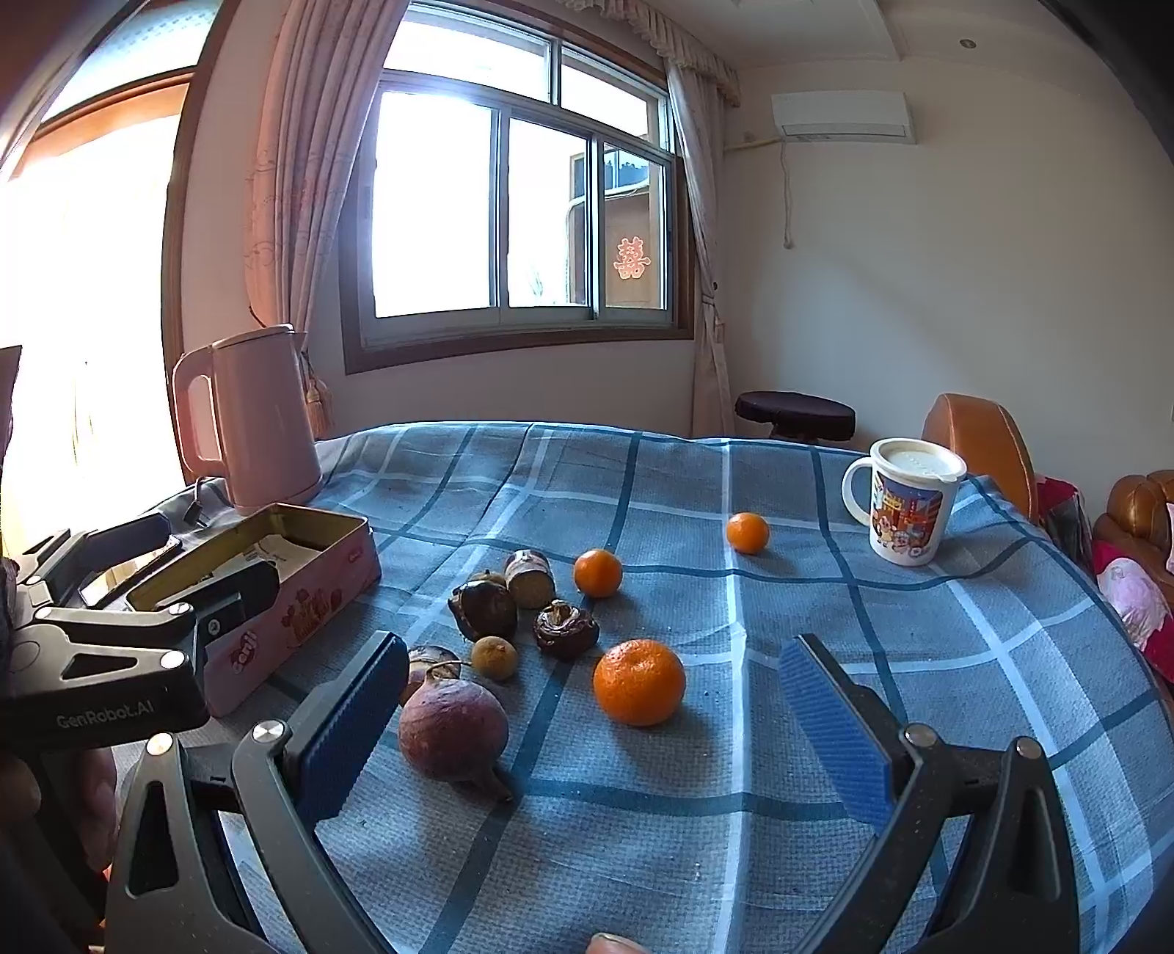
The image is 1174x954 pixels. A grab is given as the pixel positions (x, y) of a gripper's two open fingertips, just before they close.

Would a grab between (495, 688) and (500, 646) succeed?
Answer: Yes

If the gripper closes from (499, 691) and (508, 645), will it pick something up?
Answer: Yes

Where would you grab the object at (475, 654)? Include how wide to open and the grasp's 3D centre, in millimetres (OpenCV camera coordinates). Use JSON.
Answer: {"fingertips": [[442, 666], [550, 669]], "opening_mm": 64, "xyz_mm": [-55, 93, 243]}

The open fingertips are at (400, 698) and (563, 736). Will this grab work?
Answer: Yes

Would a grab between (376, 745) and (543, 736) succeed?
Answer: Yes

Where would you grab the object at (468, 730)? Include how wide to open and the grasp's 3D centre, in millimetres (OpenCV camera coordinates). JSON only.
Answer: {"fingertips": [[383, 768], [531, 726]], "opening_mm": 73, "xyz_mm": [-61, 110, 177]}

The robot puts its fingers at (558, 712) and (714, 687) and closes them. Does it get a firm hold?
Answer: Yes

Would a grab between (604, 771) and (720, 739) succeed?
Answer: No

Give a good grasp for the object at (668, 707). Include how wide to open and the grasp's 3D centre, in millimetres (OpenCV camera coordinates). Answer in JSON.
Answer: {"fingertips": [[574, 692], [702, 700]], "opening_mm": 67, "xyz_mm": [24, 100, 218]}

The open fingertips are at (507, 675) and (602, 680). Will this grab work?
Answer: No

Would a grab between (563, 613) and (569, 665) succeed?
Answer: Yes

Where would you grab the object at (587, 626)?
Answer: [[523, 636], [609, 644]]

